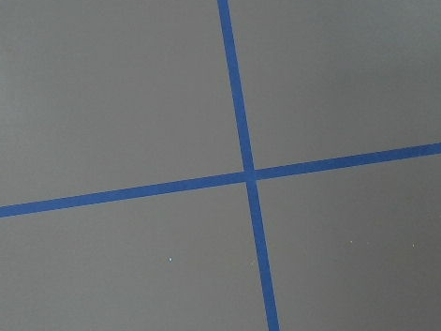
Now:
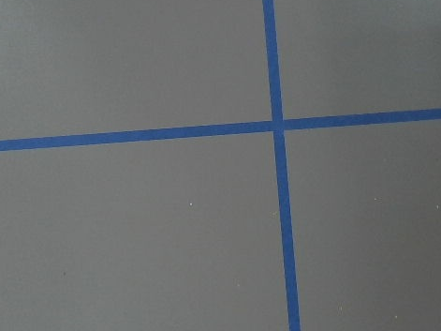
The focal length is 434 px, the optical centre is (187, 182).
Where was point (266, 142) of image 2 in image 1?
[239, 192]
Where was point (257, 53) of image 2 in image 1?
[224, 107]
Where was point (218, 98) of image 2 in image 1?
[189, 154]
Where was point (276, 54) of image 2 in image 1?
[243, 107]
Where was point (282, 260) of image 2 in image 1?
[263, 308]
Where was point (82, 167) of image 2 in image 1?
[63, 230]
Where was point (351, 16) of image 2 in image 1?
[313, 64]
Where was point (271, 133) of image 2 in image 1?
[243, 184]
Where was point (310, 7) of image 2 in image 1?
[272, 59]
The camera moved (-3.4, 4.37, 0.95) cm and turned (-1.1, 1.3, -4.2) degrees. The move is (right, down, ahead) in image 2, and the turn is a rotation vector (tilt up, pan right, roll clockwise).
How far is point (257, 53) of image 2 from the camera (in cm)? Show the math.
In image 1: (224, 107)
Lens distortion: small
Without the rotation = (224, 107) rotated by (1.1, -1.3, 4.2) degrees = (220, 101)
Shift in y = 101 − 53 = 48 px
Pixels from centre = 101 − 182 = -81 px
Depth = (focal length × move down − pixels from centre × move ahead) / shift = (434 × 4.37 − (-81) × 0.95) / 48 = (1896.58 − (-76.95)) / 48 = 1973.53 / 48 = 41.1 cm
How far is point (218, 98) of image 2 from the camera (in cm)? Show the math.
In image 1: (189, 154)
Lens distortion: small
Without the rotation = (189, 154) rotated by (1.1, -1.3, 4.2) degrees = (182, 145)
Shift in y = 145 − 98 = 47 px
Pixels from centre = 145 − 182 = -37 px
Depth = (focal length × move down − pixels from centre × move ahead) / shift = (434 × 4.37 − (-37) × 0.95) / 47 = (1896.58 − (-35.15)) / 47 = 1931.73 / 47 = 41.1 cm
